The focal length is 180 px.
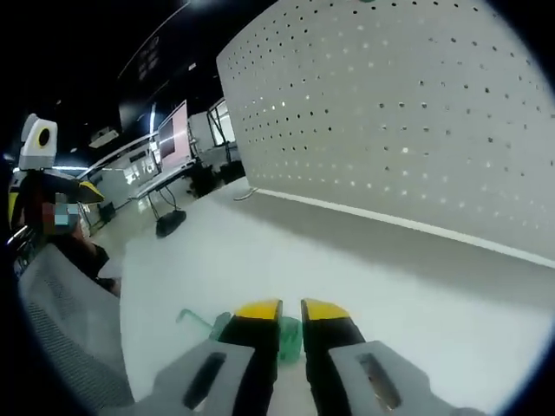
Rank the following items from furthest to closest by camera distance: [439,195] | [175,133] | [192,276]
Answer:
[175,133]
[192,276]
[439,195]

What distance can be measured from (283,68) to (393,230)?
11.09 inches

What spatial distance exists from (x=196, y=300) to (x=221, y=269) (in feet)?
0.184

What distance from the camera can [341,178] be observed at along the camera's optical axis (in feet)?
0.832

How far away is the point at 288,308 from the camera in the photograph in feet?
0.501

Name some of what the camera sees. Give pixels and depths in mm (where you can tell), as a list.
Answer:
- green hook (285, 335)
- bench (381, 277): 156 mm

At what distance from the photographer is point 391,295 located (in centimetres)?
13.5

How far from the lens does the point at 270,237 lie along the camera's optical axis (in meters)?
0.262

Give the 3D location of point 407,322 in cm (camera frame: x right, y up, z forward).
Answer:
(9.5, -8.9, 10.6)

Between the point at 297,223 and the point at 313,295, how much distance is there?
0.136 metres

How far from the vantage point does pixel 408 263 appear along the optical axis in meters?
0.160

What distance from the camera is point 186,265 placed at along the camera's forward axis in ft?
0.789

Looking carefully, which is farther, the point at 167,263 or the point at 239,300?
the point at 167,263

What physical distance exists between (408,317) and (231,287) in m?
0.182

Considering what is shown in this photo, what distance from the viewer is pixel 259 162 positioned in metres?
0.382

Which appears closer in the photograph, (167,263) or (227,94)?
(167,263)

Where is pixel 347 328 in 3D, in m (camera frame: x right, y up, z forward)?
(0.027, -0.054, 0.071)

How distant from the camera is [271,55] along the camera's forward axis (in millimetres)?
213
